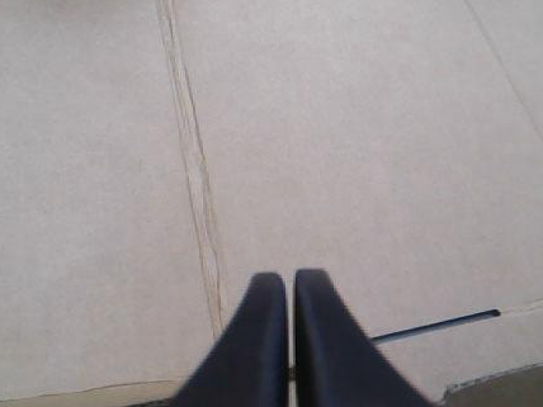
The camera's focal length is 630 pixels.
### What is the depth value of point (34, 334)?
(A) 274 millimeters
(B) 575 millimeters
(A)

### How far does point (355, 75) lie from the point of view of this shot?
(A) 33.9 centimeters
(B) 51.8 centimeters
(A)

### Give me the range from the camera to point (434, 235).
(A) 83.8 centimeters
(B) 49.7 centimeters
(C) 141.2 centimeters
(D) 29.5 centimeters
(D)

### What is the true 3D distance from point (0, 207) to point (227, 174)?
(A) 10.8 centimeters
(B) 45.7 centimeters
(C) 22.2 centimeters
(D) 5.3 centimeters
(A)

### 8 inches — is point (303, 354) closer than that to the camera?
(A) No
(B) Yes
(B)

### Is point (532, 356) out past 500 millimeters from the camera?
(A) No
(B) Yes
(A)

